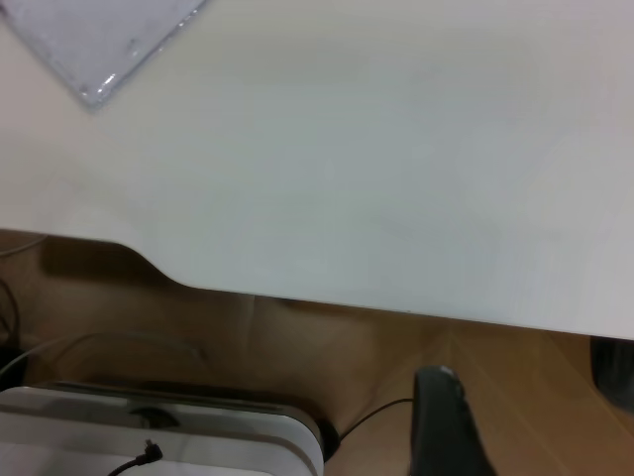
Need depth of the point at column 350, row 295 from the camera. I need it in cm. A rough figure will do.

42 centimetres, roughly.

The point at column 210, row 418 — depth? I need it in cm. A rough figure will do.

Roughly 94 centimetres from the viewpoint.

Any idea how far the point at column 362, row 272 is from the point at column 207, row 19? I need it in cm. A rough figure will do.

The distance is about 21 centimetres.

i need the depth for the point at column 543, row 160
I need it in cm. A rough figure will do.

Somewhere near 42 centimetres.

Tell me how far it is between the point at column 23, row 178 and the point at column 210, row 418. I need it in cm. A rough figure will do.

The distance is about 61 centimetres.

